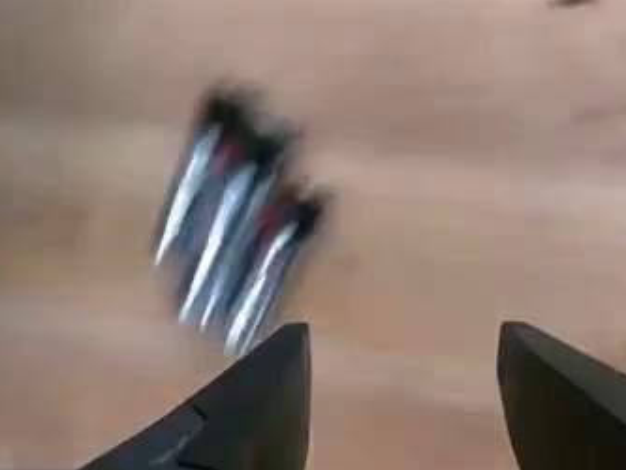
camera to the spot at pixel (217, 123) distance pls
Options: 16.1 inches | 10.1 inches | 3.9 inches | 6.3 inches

6.3 inches

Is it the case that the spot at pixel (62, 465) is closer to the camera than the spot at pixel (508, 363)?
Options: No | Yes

No

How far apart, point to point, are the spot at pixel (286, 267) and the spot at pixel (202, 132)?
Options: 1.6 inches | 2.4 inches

1.6 inches

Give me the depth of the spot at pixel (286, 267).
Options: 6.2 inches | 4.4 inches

6.2 inches

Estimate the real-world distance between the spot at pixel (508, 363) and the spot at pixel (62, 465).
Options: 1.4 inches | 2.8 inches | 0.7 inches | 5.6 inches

5.6 inches

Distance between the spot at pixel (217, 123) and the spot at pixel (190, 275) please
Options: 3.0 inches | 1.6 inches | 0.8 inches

1.6 inches

